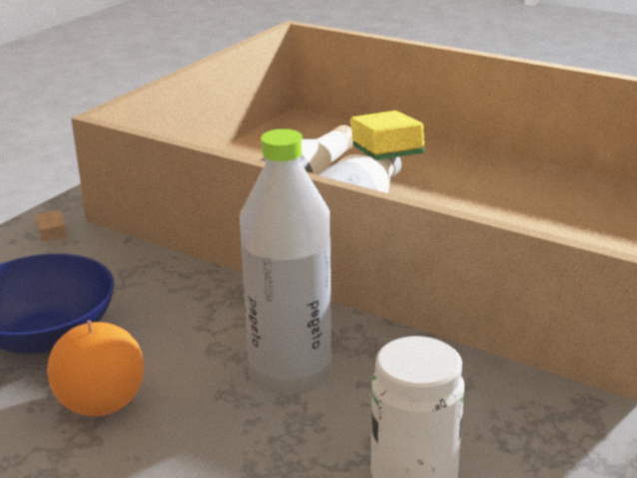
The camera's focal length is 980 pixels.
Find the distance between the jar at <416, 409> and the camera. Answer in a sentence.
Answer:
Along the camera's viewing axis, the jar at <416, 409> is 0.640 metres out.
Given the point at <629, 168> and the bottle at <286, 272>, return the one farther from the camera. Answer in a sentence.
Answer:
Of the pair the point at <629, 168> and the bottle at <286, 272>, the one farther out is the point at <629, 168>.
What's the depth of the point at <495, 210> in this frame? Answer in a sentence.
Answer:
The distance from the camera to the point at <495, 210> is 1.064 metres.
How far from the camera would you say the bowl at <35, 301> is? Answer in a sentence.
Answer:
The bowl at <35, 301> lies at roughly 0.904 metres from the camera.
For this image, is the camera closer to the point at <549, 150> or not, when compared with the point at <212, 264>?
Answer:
No.
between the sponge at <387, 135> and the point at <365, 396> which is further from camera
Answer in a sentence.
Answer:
Seen from the camera, of the sponge at <387, 135> and the point at <365, 396> the further one is the sponge at <387, 135>.
